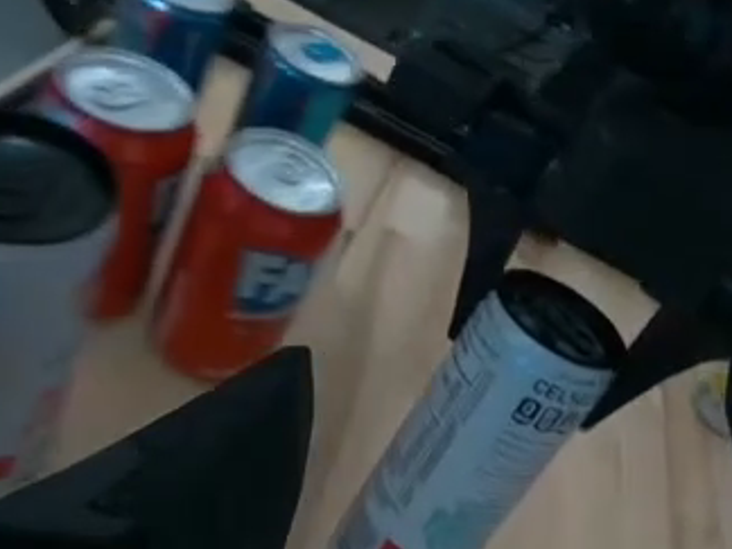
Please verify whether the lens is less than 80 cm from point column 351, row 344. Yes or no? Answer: yes
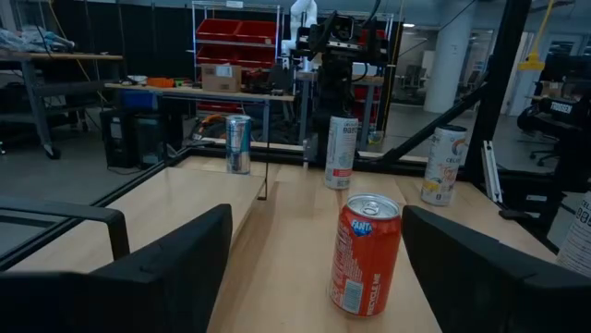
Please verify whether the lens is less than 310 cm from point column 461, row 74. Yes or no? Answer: no
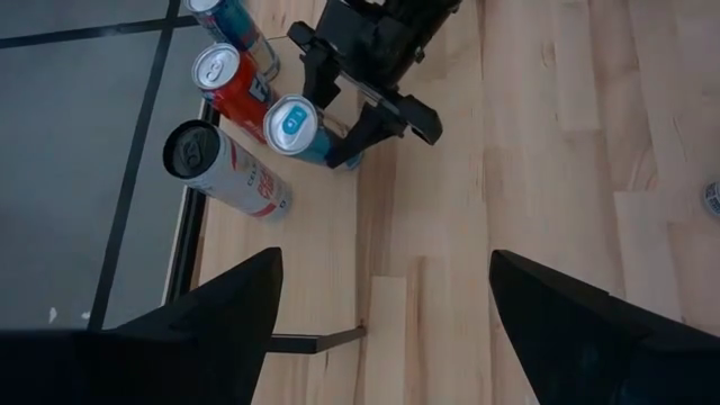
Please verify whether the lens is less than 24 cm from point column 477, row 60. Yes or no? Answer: no
